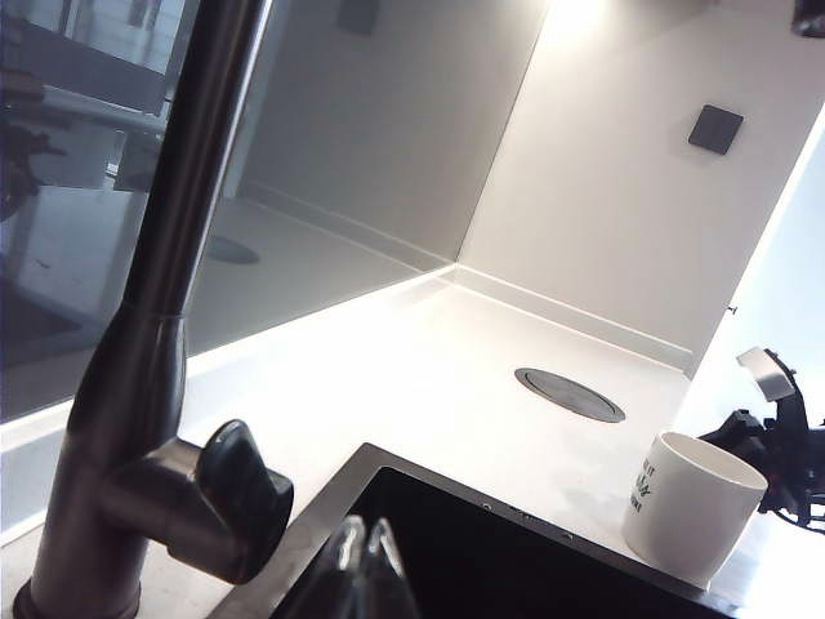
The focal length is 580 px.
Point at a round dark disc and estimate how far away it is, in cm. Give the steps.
Location: (567, 393)
Edges: (516, 370), (624, 420)
Span in pixels = sqrt((624 - 516)^2 + (420 - 370)^2) = 119 px
True span: about 17.2 cm
Distance = focal length * true span / span in pixels = 580 * 17.2 / 119 = 83.8 cm
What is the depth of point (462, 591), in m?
0.435
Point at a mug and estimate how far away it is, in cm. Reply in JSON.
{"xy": [690, 507], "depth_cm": 45.0}
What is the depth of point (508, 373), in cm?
89.6
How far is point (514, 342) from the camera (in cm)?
112.3
